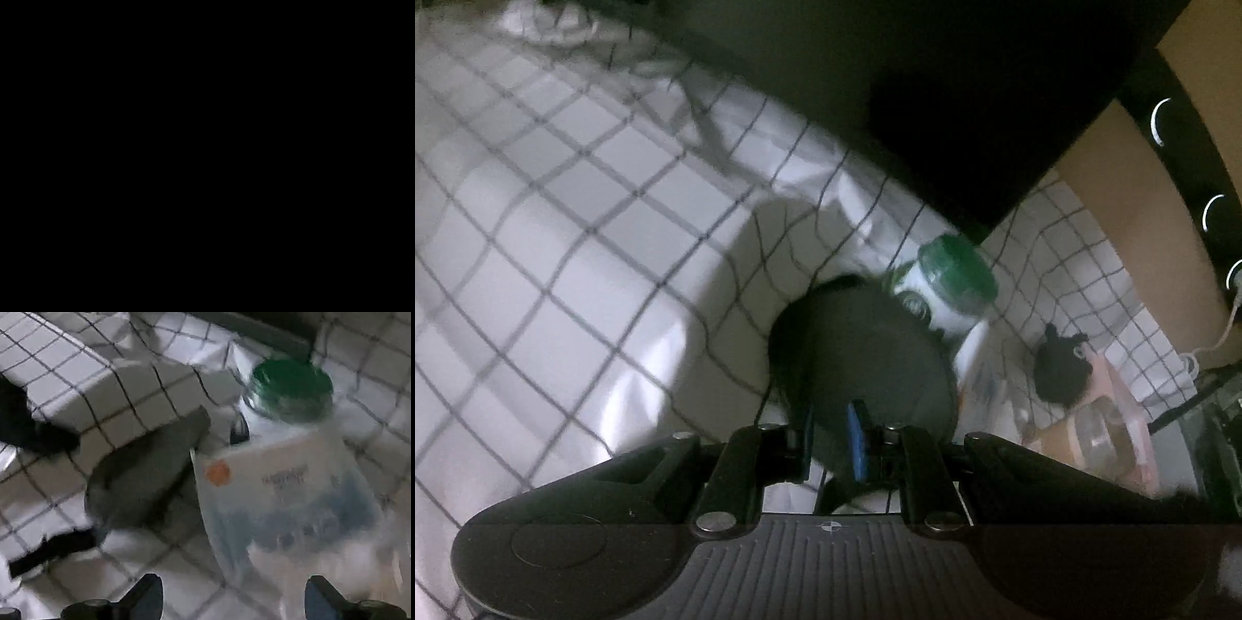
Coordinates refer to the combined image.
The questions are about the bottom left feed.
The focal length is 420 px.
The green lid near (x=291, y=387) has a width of 2.6 inches.
